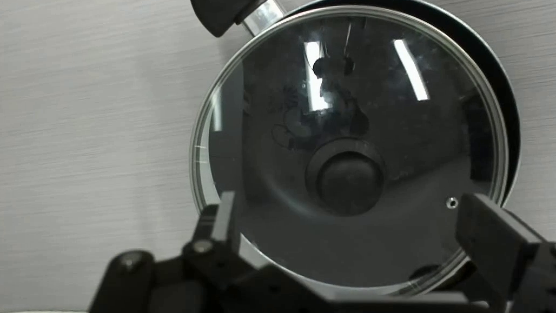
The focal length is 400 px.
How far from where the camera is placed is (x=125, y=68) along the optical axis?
453 mm

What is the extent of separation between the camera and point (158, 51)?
0.441 meters

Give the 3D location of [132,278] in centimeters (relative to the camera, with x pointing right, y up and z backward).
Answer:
(-3.7, -3.1, -9.9)

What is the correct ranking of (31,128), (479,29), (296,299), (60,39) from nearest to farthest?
(296,299), (479,29), (60,39), (31,128)

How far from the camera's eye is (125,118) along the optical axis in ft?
1.545

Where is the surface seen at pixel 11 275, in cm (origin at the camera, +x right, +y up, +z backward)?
(-38.5, -17.3, -56.6)

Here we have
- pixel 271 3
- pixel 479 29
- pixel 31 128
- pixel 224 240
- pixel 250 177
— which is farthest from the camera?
pixel 31 128

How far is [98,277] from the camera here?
0.539 meters

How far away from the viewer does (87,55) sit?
1.493 feet

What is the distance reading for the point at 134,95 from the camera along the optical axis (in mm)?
461

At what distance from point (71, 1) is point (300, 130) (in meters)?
0.312

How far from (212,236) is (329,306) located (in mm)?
48

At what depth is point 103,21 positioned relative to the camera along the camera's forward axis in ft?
1.445

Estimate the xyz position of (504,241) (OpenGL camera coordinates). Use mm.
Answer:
(74, -28, -130)

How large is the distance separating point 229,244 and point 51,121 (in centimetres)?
45.7

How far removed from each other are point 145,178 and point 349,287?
0.926 feet

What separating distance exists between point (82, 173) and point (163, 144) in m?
0.120

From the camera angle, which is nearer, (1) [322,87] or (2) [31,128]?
(1) [322,87]

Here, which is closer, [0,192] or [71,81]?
[71,81]

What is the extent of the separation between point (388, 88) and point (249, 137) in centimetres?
11.8

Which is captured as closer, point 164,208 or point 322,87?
point 322,87

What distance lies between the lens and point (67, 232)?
0.529 meters

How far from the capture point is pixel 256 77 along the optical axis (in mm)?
316
